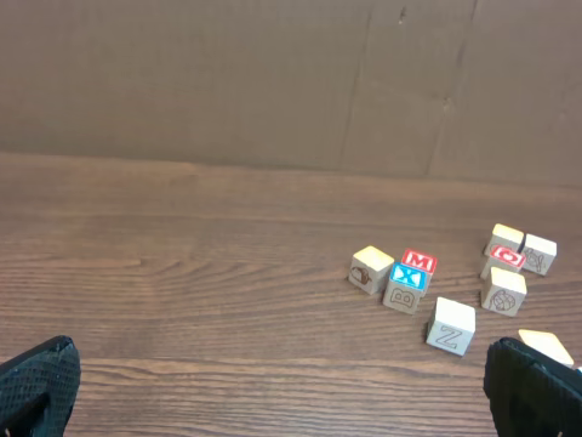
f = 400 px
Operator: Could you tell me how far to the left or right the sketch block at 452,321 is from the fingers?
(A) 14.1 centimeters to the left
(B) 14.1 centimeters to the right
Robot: B
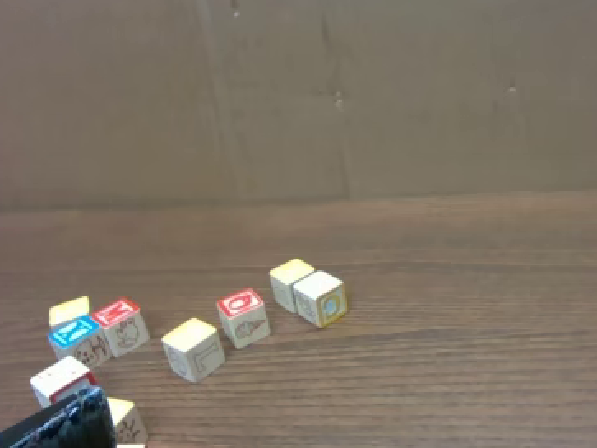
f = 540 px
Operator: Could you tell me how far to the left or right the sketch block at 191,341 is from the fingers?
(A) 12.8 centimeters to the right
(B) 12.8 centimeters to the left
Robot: B
